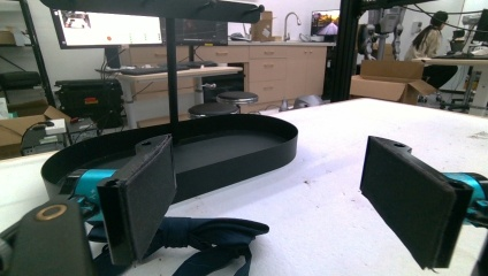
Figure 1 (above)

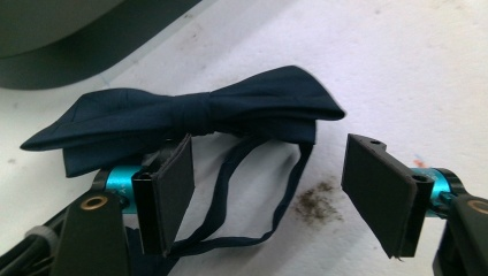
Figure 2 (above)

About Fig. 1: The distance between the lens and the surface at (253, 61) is 301 cm.
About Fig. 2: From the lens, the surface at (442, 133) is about 13 cm away.
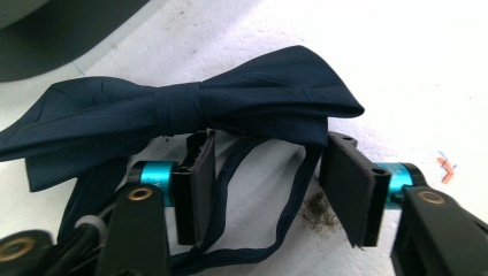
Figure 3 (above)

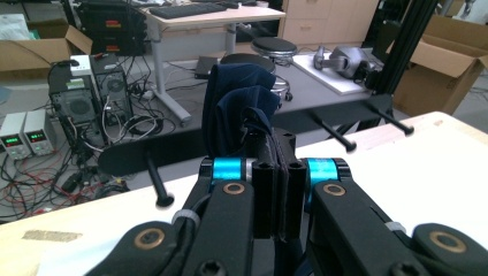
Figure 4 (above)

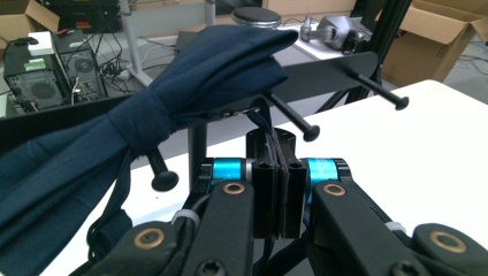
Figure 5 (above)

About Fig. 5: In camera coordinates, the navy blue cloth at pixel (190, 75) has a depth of 9 cm.
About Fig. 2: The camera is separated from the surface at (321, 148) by 13 cm.
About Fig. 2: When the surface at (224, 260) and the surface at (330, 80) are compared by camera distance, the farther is the surface at (330, 80).
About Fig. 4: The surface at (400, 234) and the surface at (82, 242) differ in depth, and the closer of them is the surface at (400, 234).
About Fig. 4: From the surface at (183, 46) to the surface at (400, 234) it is 213 cm.
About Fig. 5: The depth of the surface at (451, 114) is 48 cm.
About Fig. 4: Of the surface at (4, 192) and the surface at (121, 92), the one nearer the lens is the surface at (4, 192).
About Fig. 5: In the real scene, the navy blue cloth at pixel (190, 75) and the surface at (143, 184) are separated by 26 cm, point to point.
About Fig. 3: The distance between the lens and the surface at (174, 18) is 12 cm.
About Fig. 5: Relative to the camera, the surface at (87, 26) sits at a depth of 221 cm.
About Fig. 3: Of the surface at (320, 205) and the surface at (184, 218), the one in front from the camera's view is the surface at (184, 218).
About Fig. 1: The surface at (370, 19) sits 348 cm from the camera.
